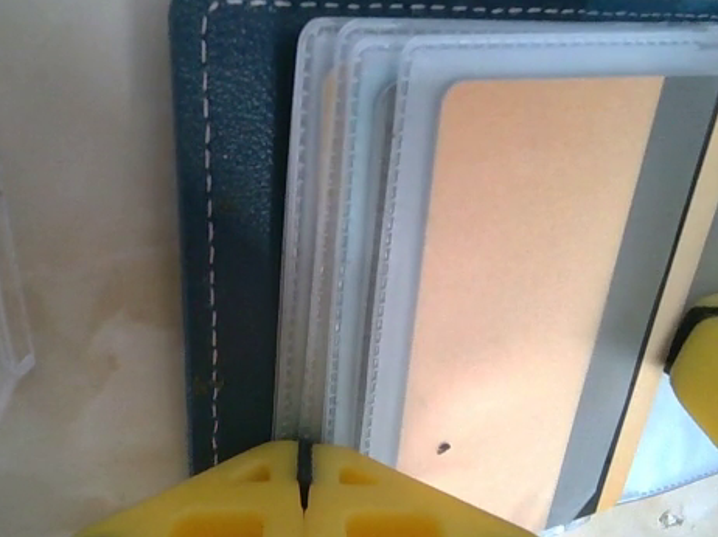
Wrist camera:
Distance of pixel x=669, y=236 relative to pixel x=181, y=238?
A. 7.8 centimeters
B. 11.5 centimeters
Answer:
A
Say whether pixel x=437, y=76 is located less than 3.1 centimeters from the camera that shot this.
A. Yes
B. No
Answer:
B
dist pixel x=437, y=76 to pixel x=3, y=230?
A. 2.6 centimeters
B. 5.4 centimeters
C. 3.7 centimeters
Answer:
B
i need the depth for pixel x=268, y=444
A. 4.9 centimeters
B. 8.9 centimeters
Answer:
B
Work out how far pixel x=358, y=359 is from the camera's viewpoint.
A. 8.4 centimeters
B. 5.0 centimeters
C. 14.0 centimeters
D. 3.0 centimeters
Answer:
A
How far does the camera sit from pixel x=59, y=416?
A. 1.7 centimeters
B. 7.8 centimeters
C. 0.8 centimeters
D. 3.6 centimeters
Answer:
B
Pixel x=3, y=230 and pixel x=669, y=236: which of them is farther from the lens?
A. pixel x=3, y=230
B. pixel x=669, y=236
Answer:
B
